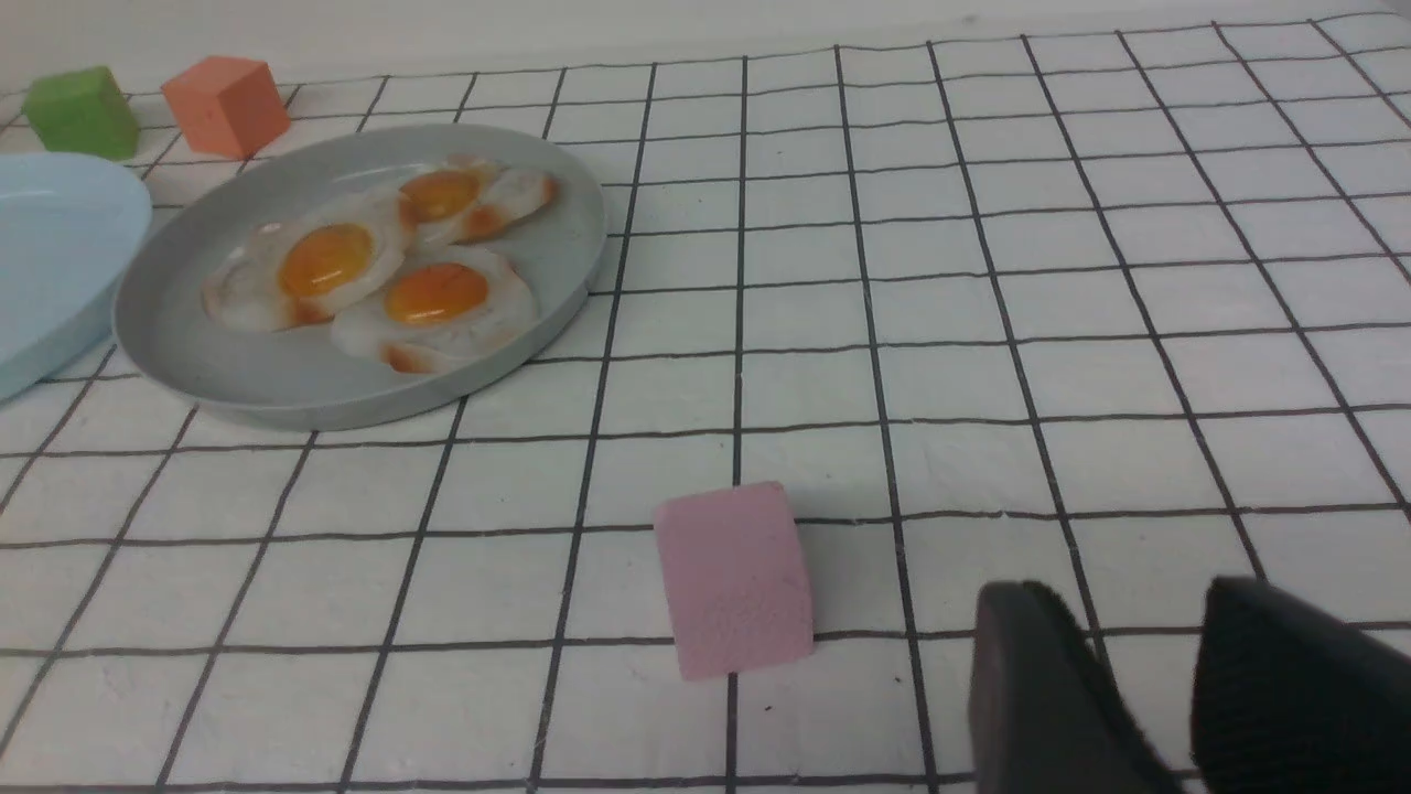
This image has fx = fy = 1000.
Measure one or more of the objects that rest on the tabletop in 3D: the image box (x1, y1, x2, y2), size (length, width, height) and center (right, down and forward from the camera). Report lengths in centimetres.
- pink block: [654, 482, 814, 680]; [3.4, 3.2, 3.8]; [0.7, 4.9, 25.7] cm

